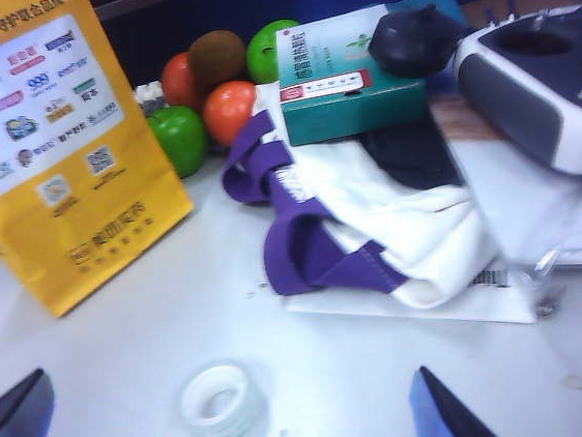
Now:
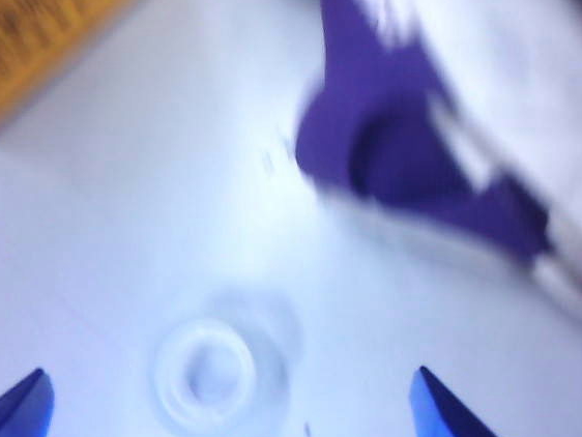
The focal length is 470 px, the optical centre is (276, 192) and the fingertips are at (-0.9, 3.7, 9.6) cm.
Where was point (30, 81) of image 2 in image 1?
[100, 281]
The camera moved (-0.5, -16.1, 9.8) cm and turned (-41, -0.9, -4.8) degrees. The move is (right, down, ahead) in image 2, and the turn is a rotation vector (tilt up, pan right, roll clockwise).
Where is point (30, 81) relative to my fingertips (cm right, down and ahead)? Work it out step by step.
In image 1: (100, 281)
Lens distortion: small
With the camera's turn undone = (100, 281) rotated by (41, 0.9, 4.8) degrees = (91, -100)
Shift in y = -100 - 81 = -181 px
Pixels from centre = -100 - 192 = -292 px
Depth = (focal length * move down - pixels from centre * move ahead) / shift = (470 * (-16.1) - (-292) * 9.8) / (-181) = (-7567 - (-2861.6)) / (-181) = -4705.4 / (-181) = 26.0 cm
Right of the camera = (x - centre x) * depth / focal length = (30 - 276) * 26.0 / 470 = -13.6 cm
Down from the camera = (y - centre y) * depth / focal length = (81 - 192) * 26.0 / 470 = -6.1 cm
From the fingertips = (right, down, depth) - fingertips = (-13.6, -6.1, 26.0) - (-0.9, 3.7, 9.6) = (-12.7, -9.8, 16.4) cm
Between the fingers? no
